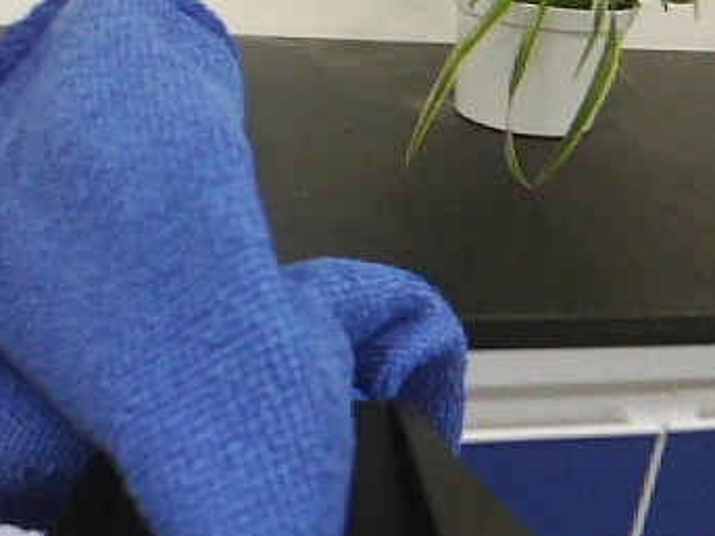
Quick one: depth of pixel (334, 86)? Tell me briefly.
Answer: It's 115.5 centimetres away.
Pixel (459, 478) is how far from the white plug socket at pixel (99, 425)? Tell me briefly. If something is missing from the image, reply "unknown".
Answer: unknown
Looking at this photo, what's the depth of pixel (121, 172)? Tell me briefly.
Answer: The camera is 10.3 centimetres from pixel (121, 172).
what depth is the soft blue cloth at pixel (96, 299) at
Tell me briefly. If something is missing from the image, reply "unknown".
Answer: I'd estimate 10.1 centimetres.
